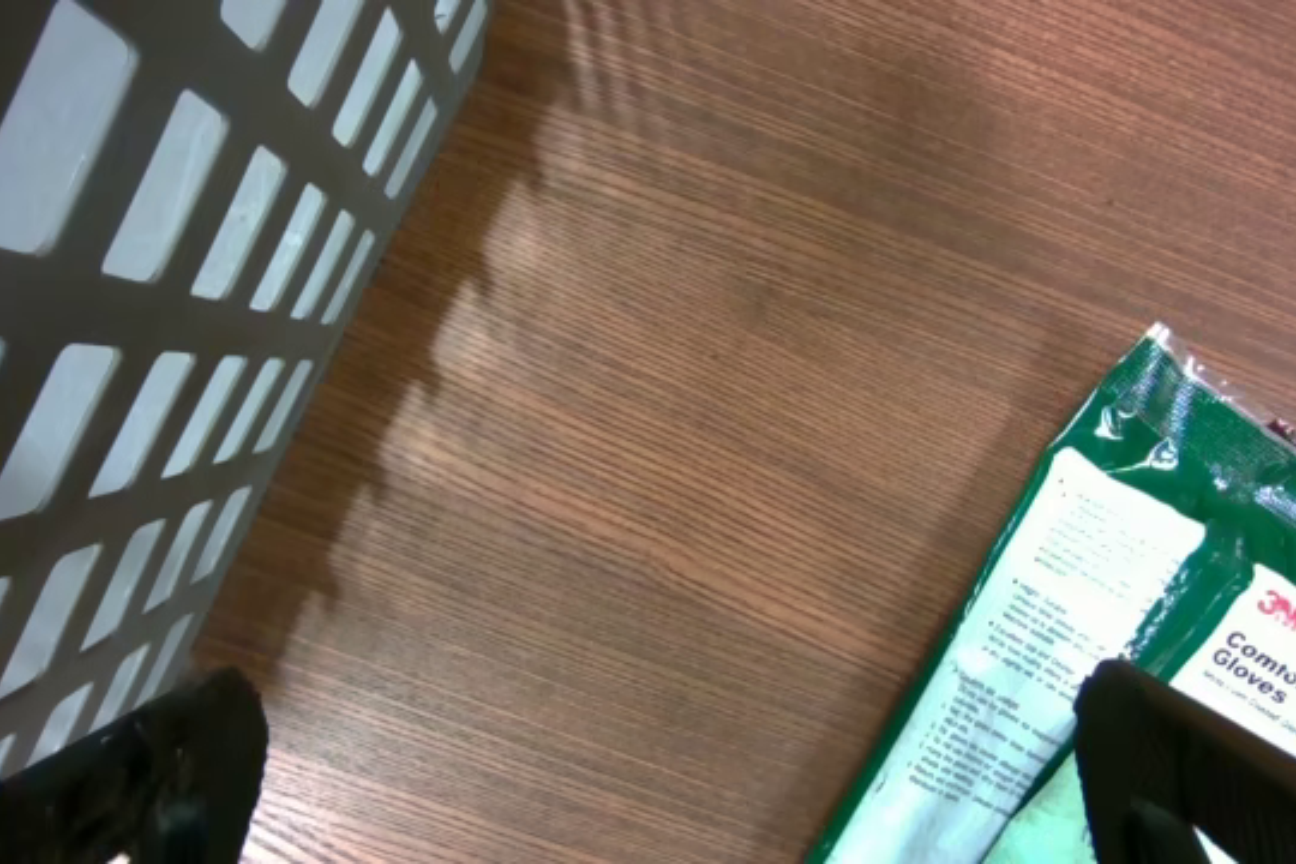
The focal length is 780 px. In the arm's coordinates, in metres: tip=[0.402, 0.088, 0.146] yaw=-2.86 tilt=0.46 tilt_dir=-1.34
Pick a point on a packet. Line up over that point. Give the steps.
Packet: at (1194, 555)
Spot straight below the gripper: (656, 541)
Gap right in the image: about 0.170 m
Gap up in the image: about -0.002 m
Image right, in the arm's axes = (cos(yaw), sin(yaw)) = (cos(-2.86), sin(-2.86)) = (-0.961, -0.278)
Image up, in the arm's axes = (-sin(yaw), cos(yaw)) = (0.278, -0.961)
Move = gap right * image right + gap up * image up = 0.170 * (-0.961, -0.278) + (-0.002) * (0.278, -0.961) = (-0.164, -0.045) m
New position = tip + move = (0.402, 0.088) + (-0.164, -0.045) = (0.238, 0.043) m
Length of the move = sqrt((-0.164)^2 + (-0.045)^2) = 0.170 m
Lined up already (within 0.02 m)? 0.170 >= 0.02, so no
